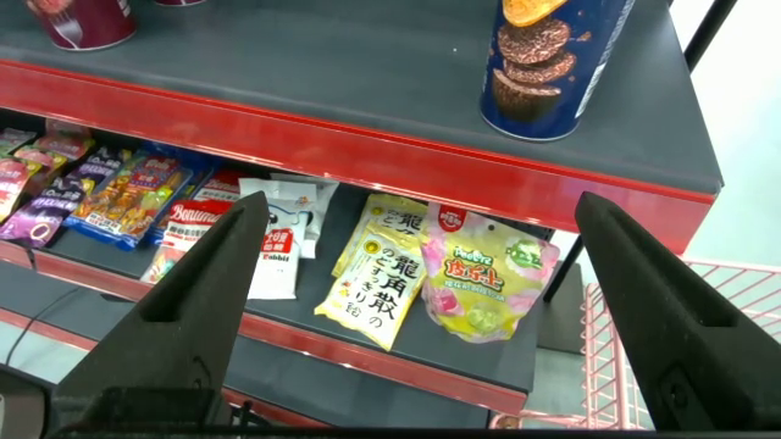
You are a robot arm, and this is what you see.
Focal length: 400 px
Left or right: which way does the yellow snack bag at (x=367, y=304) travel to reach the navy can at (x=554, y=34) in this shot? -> Right.
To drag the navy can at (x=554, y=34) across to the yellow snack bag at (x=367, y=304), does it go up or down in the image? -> Down.
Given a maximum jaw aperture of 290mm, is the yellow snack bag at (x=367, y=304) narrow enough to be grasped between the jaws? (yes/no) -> Yes.
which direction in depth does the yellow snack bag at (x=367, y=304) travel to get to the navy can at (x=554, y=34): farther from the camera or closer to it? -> Closer.
